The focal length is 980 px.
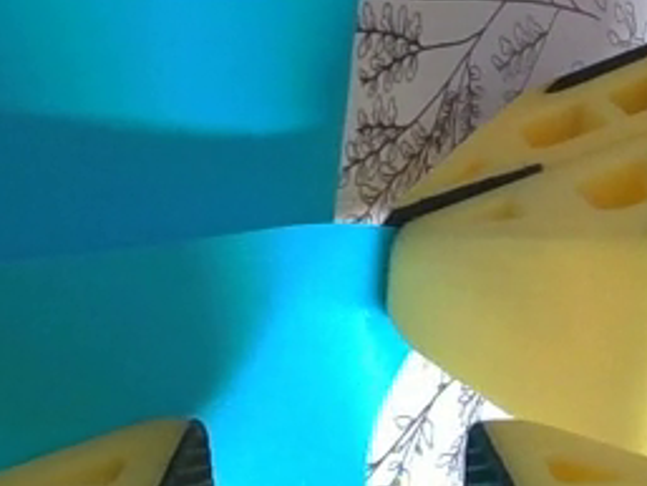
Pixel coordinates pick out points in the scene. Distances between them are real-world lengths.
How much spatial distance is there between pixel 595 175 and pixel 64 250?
0.063 meters

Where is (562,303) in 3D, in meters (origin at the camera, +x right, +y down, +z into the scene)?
(0.026, 0.006, 0.110)

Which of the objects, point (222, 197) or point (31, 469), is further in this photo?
point (222, 197)

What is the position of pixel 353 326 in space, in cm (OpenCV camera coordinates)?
(0.4, 1.2, 14.7)

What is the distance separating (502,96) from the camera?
0.172 meters

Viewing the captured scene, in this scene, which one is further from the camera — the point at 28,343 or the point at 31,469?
the point at 28,343

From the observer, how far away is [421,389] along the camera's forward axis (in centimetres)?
17.4

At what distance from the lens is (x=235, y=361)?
0.439 ft

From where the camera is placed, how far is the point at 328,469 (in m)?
0.158

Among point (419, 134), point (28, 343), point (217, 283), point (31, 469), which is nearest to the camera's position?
point (31, 469)

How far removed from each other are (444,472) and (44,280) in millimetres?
104

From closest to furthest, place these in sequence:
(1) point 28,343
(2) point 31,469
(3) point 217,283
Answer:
1. (2) point 31,469
2. (1) point 28,343
3. (3) point 217,283

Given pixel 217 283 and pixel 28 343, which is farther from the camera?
pixel 217 283

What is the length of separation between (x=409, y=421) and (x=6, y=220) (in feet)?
0.305

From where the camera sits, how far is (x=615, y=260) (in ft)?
0.342

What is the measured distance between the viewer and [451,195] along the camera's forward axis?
125 millimetres

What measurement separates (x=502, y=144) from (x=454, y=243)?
22mm

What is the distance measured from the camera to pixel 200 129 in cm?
11.8

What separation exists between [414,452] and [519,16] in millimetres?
78

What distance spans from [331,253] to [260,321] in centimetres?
1.3

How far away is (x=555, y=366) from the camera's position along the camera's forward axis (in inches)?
4.48

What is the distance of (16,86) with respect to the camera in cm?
9.7

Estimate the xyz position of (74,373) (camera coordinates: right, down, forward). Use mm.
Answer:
(-28, 14, 112)
